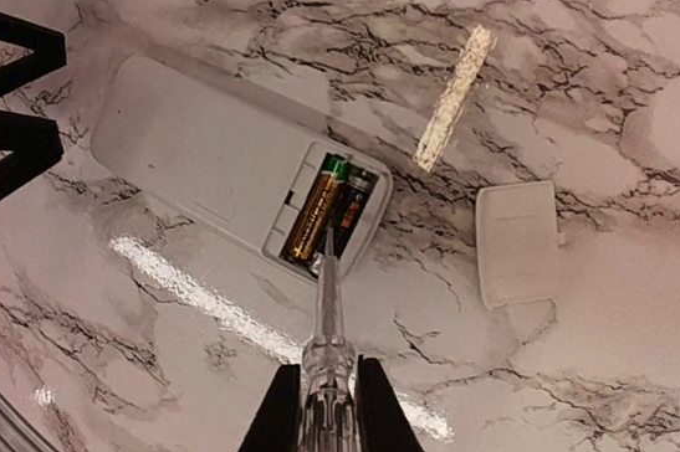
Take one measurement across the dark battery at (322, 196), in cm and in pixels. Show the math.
Physical size ≈ 4.5 cm
Opposite edges: (294, 262), (340, 156)
Apparent size = √((340 - 294)² + (262 - 156)²) = 116 px
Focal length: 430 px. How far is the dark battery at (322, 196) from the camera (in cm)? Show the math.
Distance = focal length · physical size / apparent size = 430 · 4.5 / 116 = 16.7 cm
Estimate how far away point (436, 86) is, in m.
0.17
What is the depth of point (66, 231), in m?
0.20
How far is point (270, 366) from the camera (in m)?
0.18
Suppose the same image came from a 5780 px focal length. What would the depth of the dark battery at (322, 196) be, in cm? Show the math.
Distance = focal length · physical size / apparent size = 5780 · 4.5 / 116 = 224.2 cm
